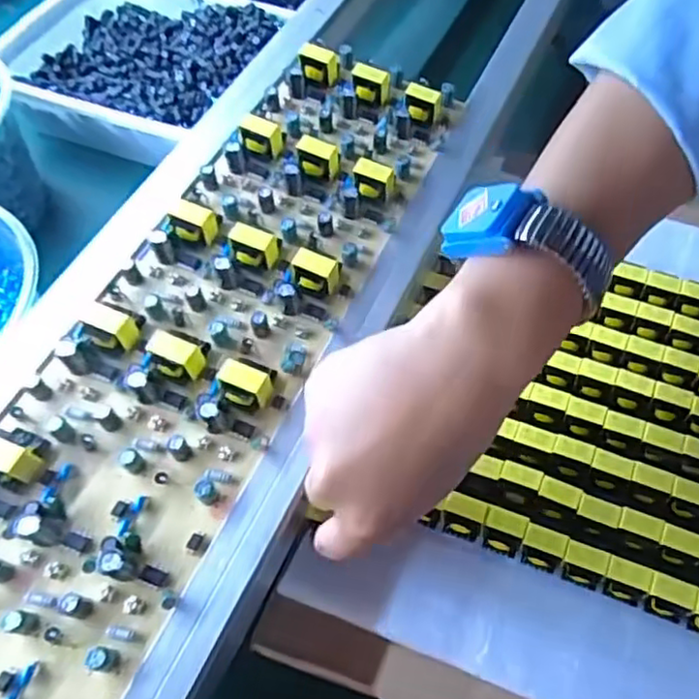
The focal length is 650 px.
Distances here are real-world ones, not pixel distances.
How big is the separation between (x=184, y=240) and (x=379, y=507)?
0.605 feet

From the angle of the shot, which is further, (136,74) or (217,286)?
(136,74)

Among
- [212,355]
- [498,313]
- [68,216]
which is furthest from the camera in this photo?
[68,216]

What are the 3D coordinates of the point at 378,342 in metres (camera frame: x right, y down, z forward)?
(0.014, -0.002, 0.253)

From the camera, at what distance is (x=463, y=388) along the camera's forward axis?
9.32 inches

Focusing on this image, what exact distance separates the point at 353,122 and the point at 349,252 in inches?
4.12

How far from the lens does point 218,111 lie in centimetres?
40.5

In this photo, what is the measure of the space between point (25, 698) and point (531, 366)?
0.220m

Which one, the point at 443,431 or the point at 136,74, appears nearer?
the point at 443,431

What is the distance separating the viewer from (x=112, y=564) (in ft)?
0.873

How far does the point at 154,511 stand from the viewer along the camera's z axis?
29.3cm

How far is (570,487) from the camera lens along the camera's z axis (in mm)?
297

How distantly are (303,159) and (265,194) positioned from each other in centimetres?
2.8

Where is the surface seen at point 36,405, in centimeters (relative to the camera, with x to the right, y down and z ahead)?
(-13.2, 2.5, 31.6)

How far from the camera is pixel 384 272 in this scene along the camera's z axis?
345 mm

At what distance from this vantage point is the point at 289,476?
29.8 centimetres

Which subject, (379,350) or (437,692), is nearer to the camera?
(379,350)

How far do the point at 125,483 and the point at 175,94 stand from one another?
289 mm

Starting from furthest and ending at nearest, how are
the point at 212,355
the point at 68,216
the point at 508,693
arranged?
the point at 68,216 → the point at 212,355 → the point at 508,693

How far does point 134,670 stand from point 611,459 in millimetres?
221

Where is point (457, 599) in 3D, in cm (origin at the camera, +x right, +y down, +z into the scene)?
(5.2, 11.7, 29.7)

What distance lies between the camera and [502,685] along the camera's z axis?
0.276 meters

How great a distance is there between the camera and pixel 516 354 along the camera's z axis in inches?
9.34
